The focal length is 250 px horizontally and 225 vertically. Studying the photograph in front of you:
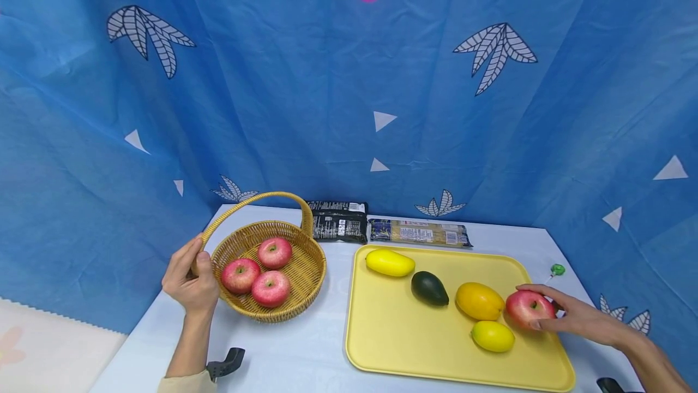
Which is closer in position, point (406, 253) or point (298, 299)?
point (298, 299)

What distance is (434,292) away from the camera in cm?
55.1

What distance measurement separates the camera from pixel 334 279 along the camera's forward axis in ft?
2.02

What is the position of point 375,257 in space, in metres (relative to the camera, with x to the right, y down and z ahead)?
(0.062, 0.164, 0.609)

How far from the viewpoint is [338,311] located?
558 mm

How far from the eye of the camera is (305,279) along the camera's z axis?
0.60 metres

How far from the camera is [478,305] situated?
1.663ft

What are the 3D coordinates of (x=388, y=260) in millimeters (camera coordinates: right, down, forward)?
(94, 171, 603)

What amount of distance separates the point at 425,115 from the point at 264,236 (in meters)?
0.52

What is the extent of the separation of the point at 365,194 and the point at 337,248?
0.656 ft

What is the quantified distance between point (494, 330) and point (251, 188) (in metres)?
0.70

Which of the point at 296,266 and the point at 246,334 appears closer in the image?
the point at 246,334

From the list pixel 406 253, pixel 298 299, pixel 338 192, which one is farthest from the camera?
pixel 338 192

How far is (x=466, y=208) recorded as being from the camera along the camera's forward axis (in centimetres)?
74.7

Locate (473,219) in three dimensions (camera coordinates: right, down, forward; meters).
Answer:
(0.378, 0.077, 0.764)

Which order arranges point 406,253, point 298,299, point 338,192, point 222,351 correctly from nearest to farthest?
point 222,351
point 298,299
point 406,253
point 338,192

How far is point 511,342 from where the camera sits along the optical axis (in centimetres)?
48.3

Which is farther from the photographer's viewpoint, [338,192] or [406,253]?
[338,192]

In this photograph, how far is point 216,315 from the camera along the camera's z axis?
54.0cm

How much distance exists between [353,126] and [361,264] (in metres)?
0.37

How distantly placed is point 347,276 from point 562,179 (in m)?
0.60

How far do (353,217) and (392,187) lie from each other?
0.485ft

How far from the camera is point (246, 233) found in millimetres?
648
